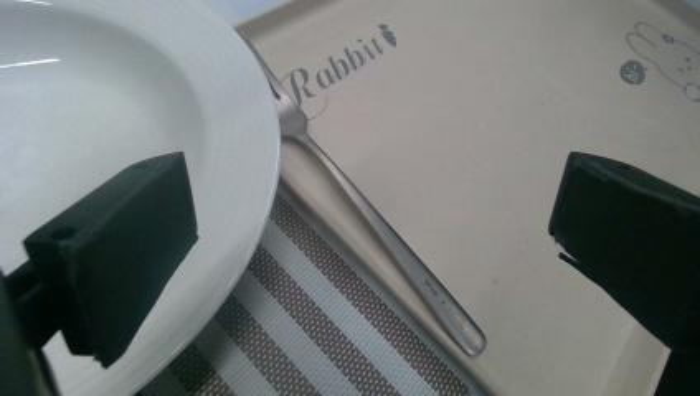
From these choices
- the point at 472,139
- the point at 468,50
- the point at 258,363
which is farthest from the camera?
the point at 468,50

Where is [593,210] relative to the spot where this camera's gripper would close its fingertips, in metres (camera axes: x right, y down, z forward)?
(0.048, 0.007, -0.031)

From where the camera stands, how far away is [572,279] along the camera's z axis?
182 mm

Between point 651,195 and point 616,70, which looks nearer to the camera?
point 651,195

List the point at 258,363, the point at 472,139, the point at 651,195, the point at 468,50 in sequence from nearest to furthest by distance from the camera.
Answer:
the point at 651,195
the point at 258,363
the point at 472,139
the point at 468,50

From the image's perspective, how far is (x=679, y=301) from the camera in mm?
64

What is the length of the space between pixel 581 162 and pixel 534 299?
0.116 metres

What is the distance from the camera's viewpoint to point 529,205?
196mm

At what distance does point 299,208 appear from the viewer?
173 millimetres

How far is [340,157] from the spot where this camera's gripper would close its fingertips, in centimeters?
8.2

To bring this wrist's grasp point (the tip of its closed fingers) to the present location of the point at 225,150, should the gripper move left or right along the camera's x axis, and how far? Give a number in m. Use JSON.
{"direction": "left", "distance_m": 0.055}

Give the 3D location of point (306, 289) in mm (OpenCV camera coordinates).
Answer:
(-19, 40, 157)

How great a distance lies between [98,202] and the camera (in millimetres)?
64

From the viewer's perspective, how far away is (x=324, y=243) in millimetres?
168

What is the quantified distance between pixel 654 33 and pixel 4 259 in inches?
17.63

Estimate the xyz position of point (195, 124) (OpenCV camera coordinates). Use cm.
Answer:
(-6.7, -3.2, 15.6)

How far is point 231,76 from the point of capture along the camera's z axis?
0.521 ft

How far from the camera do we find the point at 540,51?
255 millimetres

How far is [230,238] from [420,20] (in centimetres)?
20.3

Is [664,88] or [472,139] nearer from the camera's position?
[472,139]

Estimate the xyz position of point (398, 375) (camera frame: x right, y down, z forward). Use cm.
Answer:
(2.0, 7.4, 14.9)

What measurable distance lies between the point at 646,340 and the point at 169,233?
214 mm

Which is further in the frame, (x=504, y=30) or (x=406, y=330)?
(x=504, y=30)

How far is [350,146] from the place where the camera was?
19.2cm

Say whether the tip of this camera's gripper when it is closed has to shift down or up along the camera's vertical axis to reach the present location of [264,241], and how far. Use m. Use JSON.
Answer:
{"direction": "down", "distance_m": 0.024}

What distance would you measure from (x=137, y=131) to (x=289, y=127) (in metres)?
0.070

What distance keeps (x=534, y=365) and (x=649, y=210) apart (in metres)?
0.121
